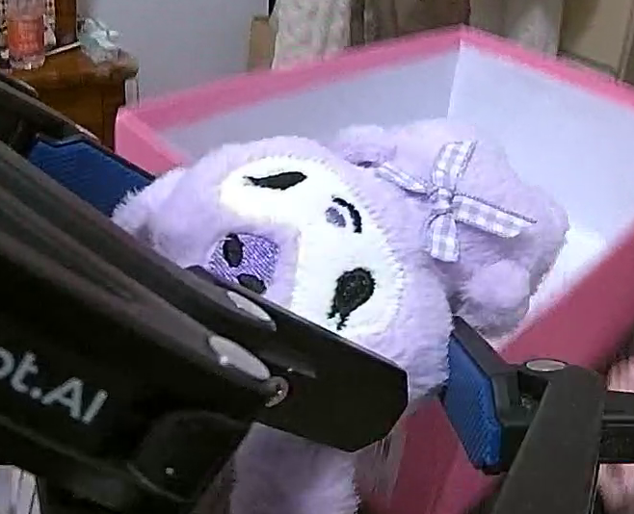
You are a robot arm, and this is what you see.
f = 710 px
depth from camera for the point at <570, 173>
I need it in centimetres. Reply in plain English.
I'd estimate 46.6 cm.
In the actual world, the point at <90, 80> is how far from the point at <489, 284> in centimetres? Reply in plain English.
Just about 106.9 cm.
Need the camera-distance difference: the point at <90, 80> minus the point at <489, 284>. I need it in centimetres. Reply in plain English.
Roughly 94.7 cm.
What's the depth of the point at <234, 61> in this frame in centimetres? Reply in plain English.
That's 167.1 cm.
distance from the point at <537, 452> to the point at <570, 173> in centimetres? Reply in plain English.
Just about 42.3 cm.
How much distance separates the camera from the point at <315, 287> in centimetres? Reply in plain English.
That's 13.9 cm.
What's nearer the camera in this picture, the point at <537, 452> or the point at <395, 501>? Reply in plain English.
That would be the point at <537, 452>.
